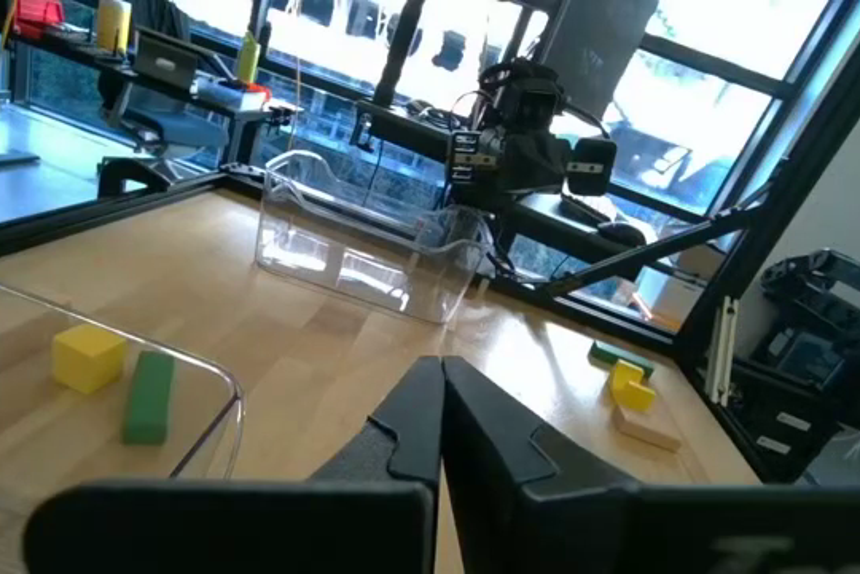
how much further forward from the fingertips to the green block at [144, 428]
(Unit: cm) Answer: About 16.3 centimetres.
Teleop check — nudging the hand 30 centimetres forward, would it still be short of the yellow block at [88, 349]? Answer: Nope.
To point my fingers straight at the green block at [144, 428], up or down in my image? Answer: Down.
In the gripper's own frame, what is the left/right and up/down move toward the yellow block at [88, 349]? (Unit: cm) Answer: Left: 20.6 centimetres and down: 9.2 centimetres.
